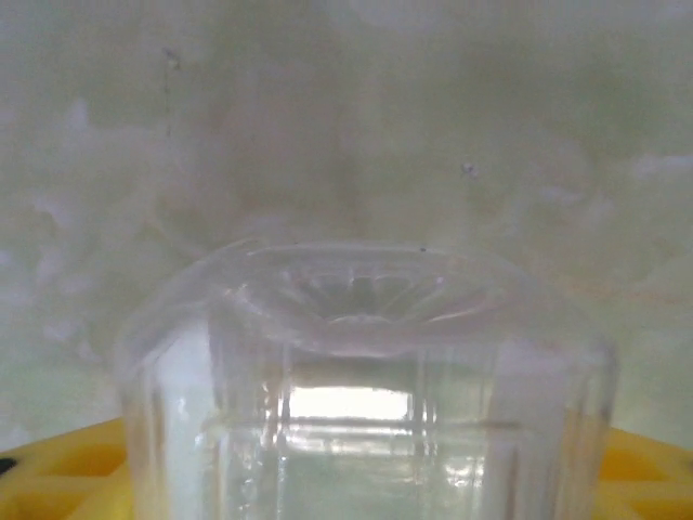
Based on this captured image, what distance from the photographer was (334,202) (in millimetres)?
100

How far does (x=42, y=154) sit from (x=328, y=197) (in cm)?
6.9

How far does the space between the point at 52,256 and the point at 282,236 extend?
0.06 metres

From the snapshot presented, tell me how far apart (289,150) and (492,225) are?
0.05 m

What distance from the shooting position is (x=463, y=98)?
0.10 metres

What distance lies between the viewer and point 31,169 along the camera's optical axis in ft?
0.33

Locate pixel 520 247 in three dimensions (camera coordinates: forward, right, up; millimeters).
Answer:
(101, 41, 3)

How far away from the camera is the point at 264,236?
102mm

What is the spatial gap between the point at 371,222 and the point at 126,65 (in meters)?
0.07

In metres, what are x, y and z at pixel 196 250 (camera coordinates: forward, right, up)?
(0.103, -0.036, 0.002)

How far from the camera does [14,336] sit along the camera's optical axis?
0.354 ft

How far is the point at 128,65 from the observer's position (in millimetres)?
96

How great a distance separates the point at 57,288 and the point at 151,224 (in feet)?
0.10

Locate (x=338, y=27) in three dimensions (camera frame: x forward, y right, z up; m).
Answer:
(0.094, -0.002, 0.051)

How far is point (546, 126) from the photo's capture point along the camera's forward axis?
9.6cm

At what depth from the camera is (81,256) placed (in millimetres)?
104

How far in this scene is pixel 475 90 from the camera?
0.312 feet
